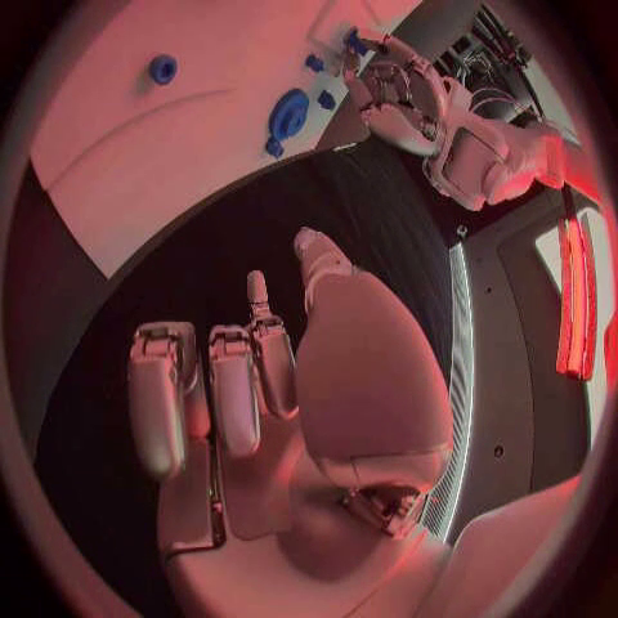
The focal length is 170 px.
the surface at (166, 188) camera distance:
117 mm
the surface at (178, 192) camera depth:
135 mm
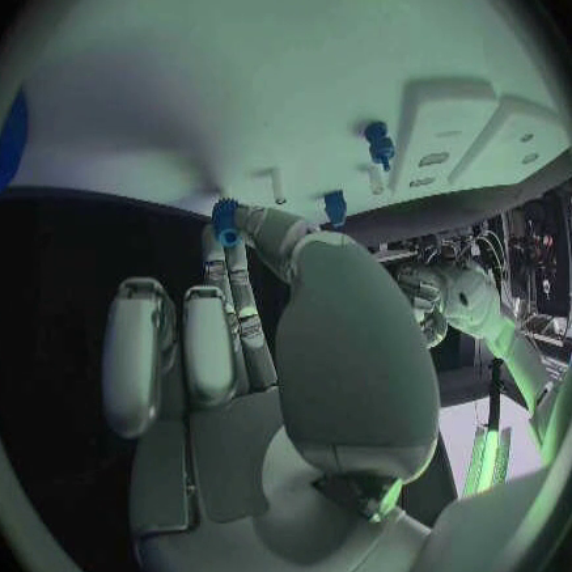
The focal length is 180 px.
the surface at (377, 142) camera distance:
78 mm
the surface at (179, 179) camera depth:
92 mm
